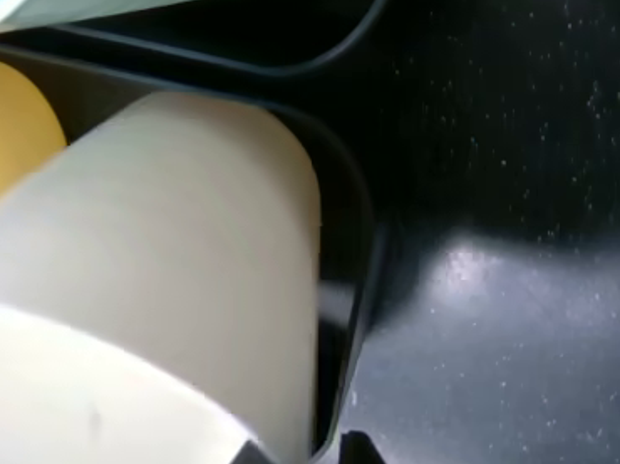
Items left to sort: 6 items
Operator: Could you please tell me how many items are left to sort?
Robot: There are 6 items left to sort.
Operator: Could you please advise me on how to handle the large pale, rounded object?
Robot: Grip it gently and lift it slowly so that it clears the container's rim.
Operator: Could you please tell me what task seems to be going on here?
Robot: Handling items in a container
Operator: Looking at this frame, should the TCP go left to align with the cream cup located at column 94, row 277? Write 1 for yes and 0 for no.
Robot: 1
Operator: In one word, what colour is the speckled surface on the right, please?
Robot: Black
